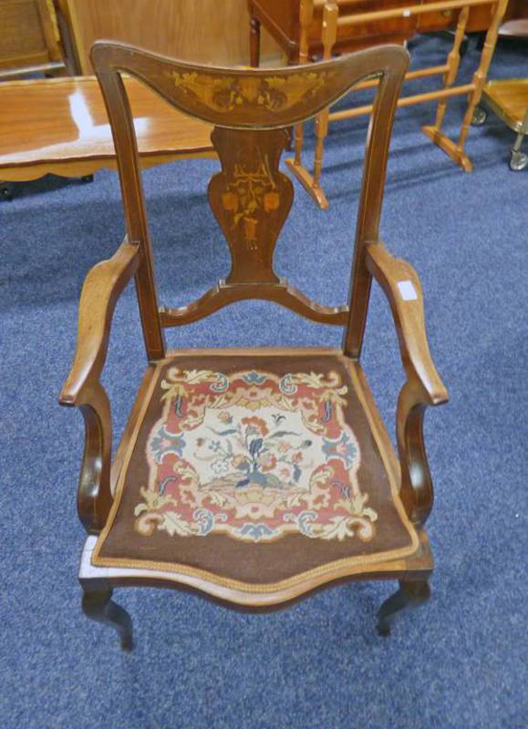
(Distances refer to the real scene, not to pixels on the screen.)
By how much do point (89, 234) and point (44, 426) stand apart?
0.89 metres

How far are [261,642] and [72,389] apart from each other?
765 millimetres

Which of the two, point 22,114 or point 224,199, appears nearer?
point 224,199

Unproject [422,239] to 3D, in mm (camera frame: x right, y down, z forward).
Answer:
(604, -477, 2221)

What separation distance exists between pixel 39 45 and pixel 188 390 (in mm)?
2317

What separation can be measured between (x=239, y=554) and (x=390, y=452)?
33 cm

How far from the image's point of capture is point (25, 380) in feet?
5.60

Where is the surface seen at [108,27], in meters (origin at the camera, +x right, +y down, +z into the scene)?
(-0.77, -1.68, 2.90)

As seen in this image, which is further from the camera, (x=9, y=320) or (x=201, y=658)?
(x=9, y=320)

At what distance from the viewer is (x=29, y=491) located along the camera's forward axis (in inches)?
57.2

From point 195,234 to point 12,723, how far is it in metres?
1.62

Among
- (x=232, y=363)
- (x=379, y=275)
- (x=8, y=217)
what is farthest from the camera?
(x=8, y=217)

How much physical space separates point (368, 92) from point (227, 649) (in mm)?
2695

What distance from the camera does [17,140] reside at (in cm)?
187

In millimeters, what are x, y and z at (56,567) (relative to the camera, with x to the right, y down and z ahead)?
(-472, 463, 1331)

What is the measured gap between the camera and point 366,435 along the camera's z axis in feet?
3.51

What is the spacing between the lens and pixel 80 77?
2.25 m

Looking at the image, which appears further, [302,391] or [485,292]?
[485,292]

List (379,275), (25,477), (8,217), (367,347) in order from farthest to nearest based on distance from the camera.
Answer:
(8,217)
(367,347)
(25,477)
(379,275)

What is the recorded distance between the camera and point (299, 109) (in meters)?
0.93

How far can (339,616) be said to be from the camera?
127 centimetres

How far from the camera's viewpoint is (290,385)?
3.80 ft

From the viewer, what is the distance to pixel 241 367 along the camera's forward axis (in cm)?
120
